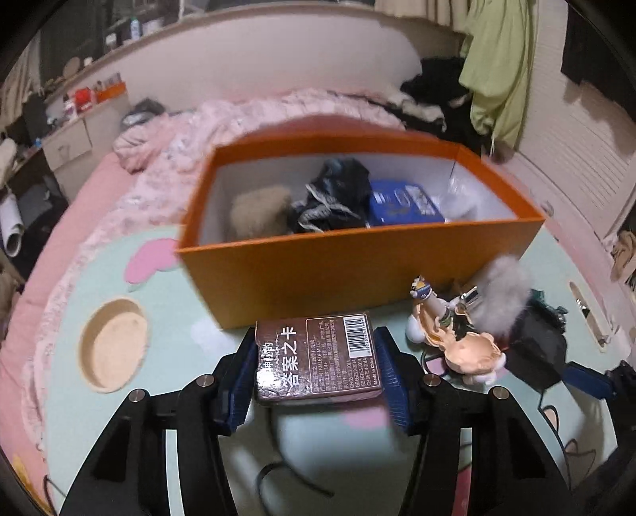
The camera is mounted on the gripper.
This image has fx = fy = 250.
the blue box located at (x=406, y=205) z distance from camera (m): 0.191
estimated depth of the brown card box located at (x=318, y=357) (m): 0.102
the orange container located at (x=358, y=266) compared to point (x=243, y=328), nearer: orange container located at (x=358, y=266)
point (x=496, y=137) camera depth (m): 0.680
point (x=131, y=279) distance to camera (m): 0.160
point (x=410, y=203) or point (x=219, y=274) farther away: point (x=410, y=203)
